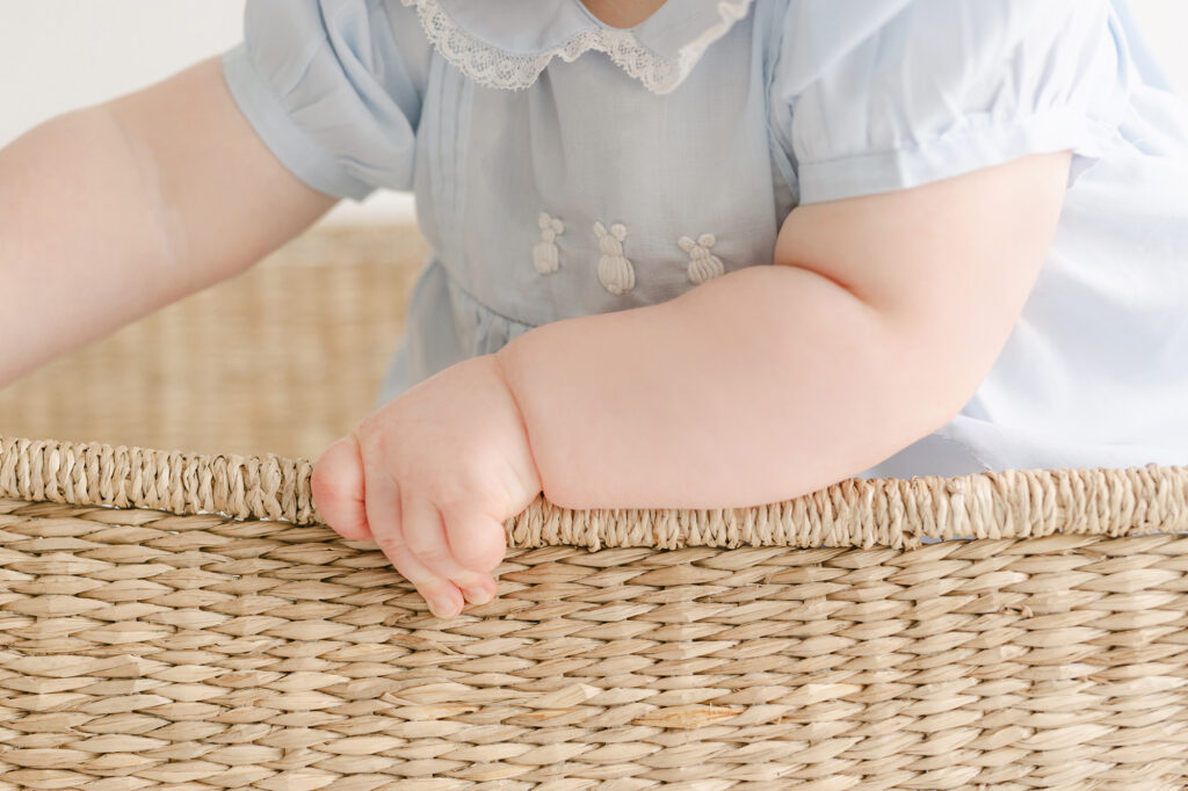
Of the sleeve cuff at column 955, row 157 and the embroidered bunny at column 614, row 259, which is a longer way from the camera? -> It's the embroidered bunny.
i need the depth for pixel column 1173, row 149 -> That's 22.7 inches.
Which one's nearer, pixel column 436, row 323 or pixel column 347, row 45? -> It's pixel column 347, row 45.
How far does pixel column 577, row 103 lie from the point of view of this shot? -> Close to 21.2 inches.
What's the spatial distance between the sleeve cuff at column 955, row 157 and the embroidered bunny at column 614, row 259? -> About 5.1 inches, straight-line.
